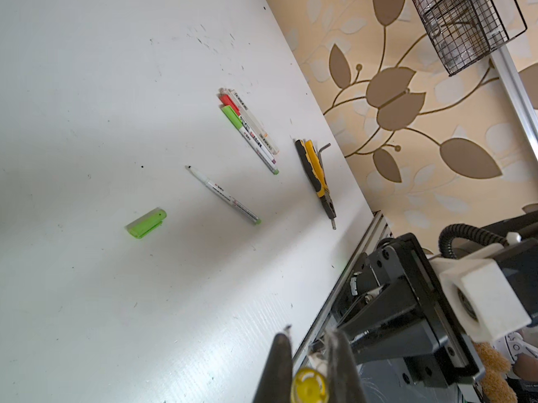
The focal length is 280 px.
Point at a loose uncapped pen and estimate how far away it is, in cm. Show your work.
Pixel: (224, 195)
Opposite edges: (187, 167), (259, 223)
Span in the image = √((259 - 187)² + (223 - 167)²) = 91 px
Actual span ≈ 13.0 cm
Distance from the camera = focal length · actual span / span in the image = 280 · 13.0 / 91 = 40.0 cm
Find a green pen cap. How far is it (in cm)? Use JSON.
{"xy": [146, 223], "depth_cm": 30.4}
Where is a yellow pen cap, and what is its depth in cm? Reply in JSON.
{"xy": [309, 393], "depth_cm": 9.1}
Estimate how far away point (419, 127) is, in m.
0.73
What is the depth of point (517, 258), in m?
0.13
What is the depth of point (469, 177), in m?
0.71
